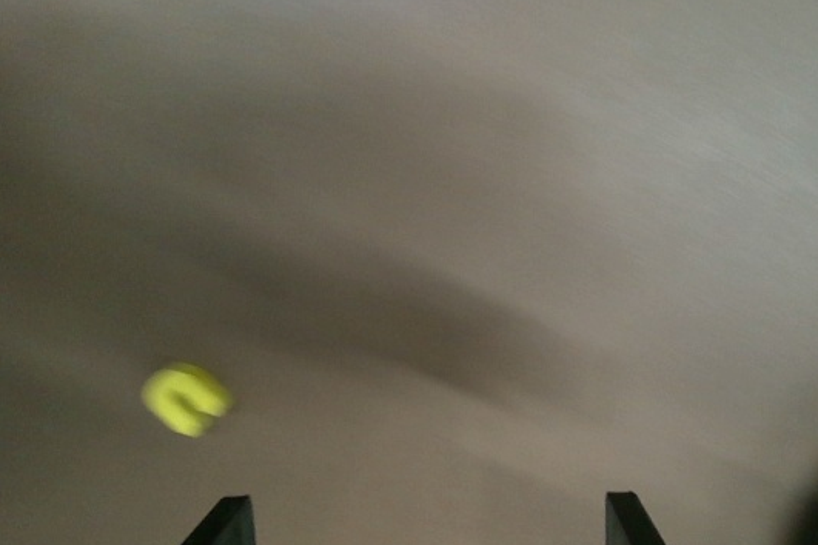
[request] If the photo were rotated 180 degrees, which side would the yellow letter end up on, right or left?
[reply] Right.
[request] If the yellow letter were reflected across the gripper in the camera view, which side of the gripper would it end up on, left or right?
[reply] Right.
